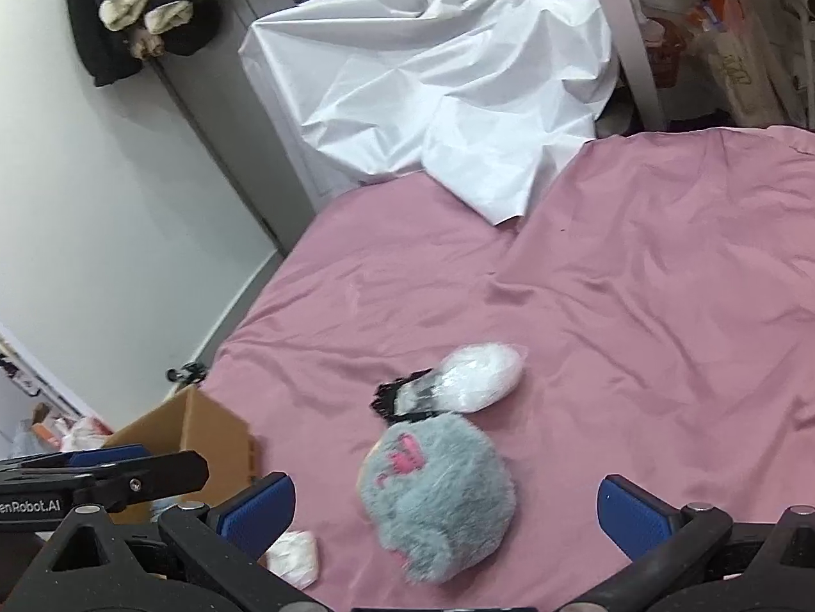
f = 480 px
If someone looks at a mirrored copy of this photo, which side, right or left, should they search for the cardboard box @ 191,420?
right
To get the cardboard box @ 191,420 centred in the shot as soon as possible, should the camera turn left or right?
left
